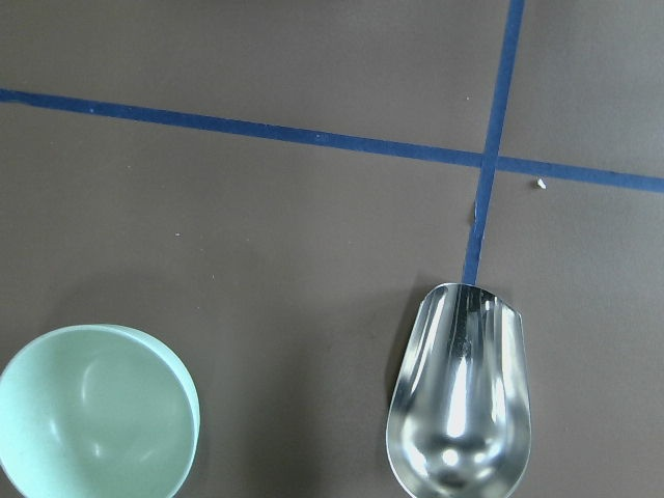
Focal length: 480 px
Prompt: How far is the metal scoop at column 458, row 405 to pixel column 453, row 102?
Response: approximately 21.0 centimetres

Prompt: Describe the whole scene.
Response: The view looks down on a grey-brown surface marked with two crossing blue lines. A pale green round container sits at the lower left, and a shiny metal scoop-shaped object lies at the lower right. A tiny white speck is on the surface near where the lines cross.

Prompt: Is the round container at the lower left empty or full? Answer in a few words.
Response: It looks empty.

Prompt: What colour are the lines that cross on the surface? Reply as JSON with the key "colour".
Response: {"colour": "blue"}

